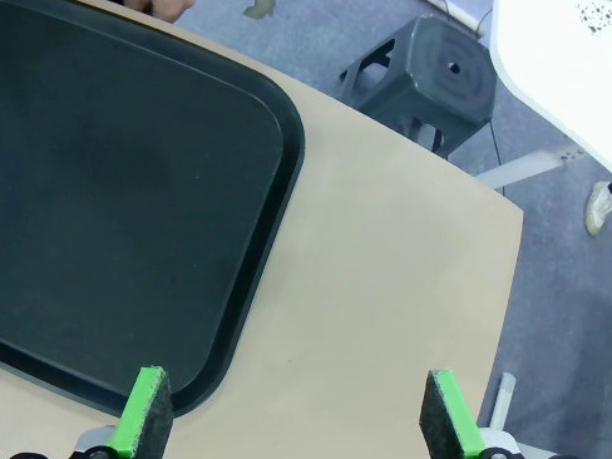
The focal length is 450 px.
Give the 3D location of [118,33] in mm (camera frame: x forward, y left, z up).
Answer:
(316, 147, 157)

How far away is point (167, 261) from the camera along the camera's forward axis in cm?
30.5

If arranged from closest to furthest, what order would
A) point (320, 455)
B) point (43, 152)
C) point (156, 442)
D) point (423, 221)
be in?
point (156, 442) < point (43, 152) < point (320, 455) < point (423, 221)

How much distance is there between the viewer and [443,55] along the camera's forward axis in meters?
1.016

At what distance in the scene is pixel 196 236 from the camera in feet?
1.031

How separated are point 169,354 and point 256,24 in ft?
3.892

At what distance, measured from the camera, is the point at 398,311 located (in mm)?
362

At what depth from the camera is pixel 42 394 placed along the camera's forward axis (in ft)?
0.863

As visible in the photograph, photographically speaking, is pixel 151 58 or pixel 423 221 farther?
pixel 423 221

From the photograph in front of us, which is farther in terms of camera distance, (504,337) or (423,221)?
(504,337)

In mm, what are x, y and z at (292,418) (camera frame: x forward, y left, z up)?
(319, 10, -140)

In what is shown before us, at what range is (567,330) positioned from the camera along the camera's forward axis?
150.4 centimetres

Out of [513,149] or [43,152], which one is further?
[513,149]

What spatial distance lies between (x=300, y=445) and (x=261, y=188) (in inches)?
7.74

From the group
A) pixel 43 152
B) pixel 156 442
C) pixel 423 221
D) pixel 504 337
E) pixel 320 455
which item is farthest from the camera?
pixel 504 337

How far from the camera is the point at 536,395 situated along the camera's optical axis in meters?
1.406

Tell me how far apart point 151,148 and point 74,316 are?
0.428 ft

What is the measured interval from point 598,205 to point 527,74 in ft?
5.128

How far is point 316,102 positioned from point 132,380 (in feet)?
0.846

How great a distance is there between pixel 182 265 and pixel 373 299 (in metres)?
0.151

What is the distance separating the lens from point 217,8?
4.018ft

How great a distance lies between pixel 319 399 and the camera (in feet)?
1.077

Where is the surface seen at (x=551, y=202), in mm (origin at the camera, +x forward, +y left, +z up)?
(1584, -947, 116)
